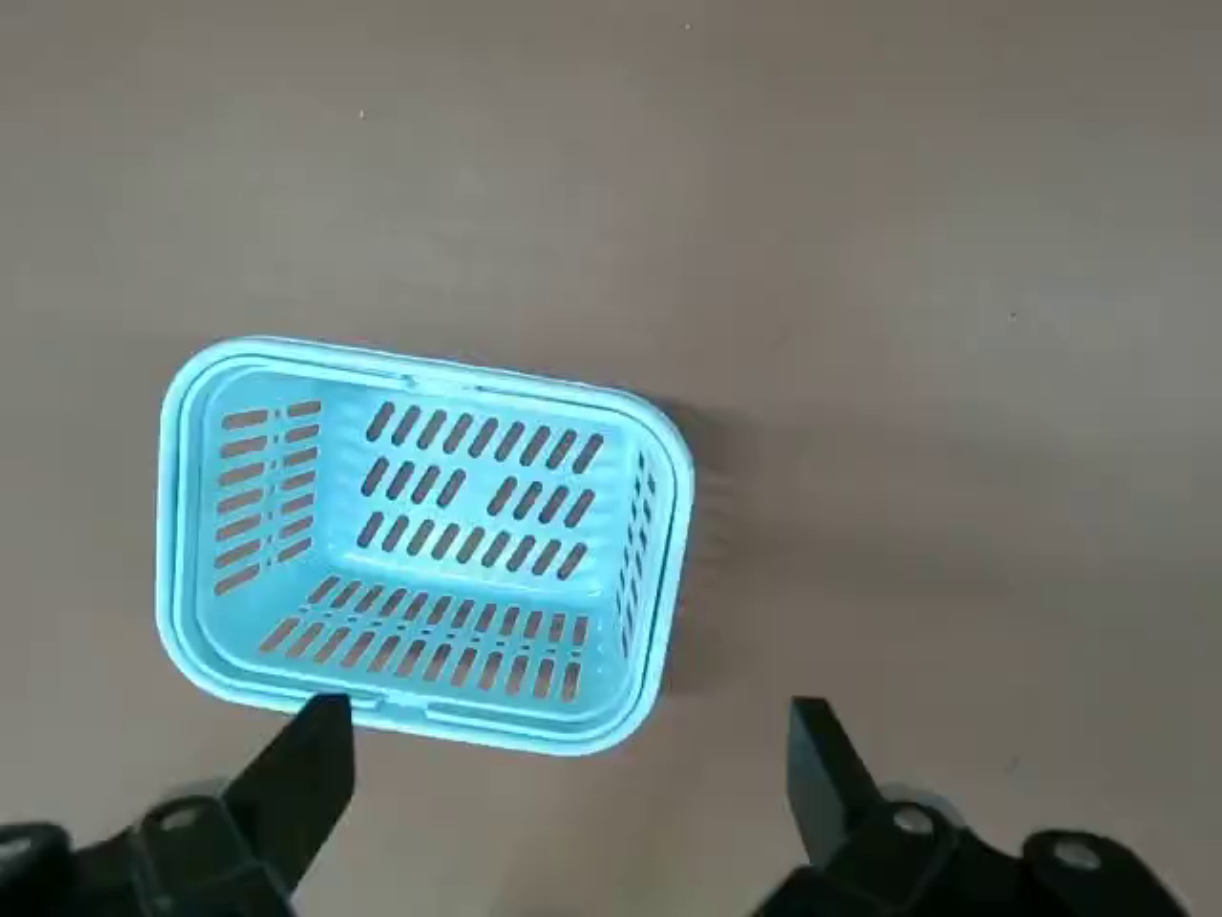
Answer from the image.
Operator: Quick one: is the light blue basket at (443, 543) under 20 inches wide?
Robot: yes
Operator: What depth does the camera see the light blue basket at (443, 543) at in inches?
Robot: around 25.0 inches
